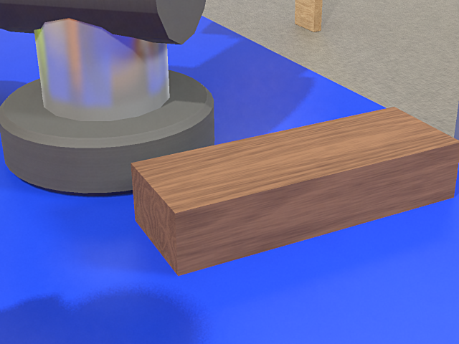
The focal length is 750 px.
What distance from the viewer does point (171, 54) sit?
0.642m

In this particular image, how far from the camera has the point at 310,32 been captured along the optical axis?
135.09 inches

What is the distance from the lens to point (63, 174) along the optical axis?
0.406 meters

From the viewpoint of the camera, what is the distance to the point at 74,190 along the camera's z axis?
0.409 meters

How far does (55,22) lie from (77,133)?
0.060 meters

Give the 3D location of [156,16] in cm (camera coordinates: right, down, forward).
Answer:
(-3.6, -7.8, 37.5)

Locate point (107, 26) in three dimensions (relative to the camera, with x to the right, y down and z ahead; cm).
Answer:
(-6.4, -7.6, 39.4)

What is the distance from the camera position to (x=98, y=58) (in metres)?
0.403

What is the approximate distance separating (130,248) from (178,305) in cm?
5.4

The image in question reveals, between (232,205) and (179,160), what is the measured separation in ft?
0.161

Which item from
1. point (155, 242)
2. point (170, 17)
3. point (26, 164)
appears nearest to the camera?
point (155, 242)

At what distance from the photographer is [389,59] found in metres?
3.075

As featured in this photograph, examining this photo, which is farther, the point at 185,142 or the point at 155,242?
the point at 185,142

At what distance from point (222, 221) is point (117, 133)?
9.4 centimetres

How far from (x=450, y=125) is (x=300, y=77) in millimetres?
1986

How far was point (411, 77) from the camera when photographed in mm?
2877

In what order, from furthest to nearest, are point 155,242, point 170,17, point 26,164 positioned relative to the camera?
point 26,164
point 170,17
point 155,242

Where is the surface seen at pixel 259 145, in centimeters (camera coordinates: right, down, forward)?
(1.6, -1.4, 39.2)

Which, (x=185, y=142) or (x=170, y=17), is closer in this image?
(x=170, y=17)

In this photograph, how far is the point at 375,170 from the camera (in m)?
0.374

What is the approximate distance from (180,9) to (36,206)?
0.131m

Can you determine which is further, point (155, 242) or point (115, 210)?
point (115, 210)

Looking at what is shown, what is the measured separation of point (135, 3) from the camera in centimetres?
37.2
